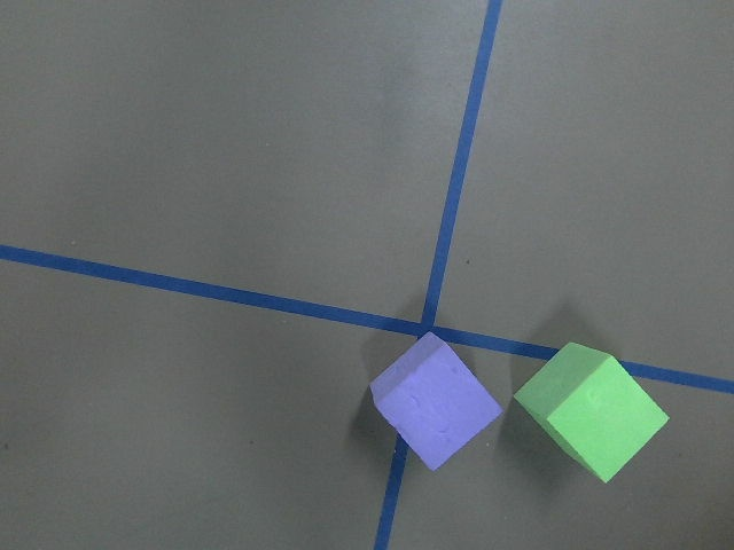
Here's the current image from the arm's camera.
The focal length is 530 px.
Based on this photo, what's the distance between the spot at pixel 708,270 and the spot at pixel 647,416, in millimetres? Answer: ~140 mm.
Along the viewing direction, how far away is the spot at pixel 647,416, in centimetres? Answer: ~34.4 cm.
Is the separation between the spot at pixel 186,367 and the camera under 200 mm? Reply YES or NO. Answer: NO.
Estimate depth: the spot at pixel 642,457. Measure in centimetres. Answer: ~40.7 cm.
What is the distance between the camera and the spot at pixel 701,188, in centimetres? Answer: ~40.6 cm.
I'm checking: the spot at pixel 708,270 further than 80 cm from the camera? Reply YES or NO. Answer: NO.
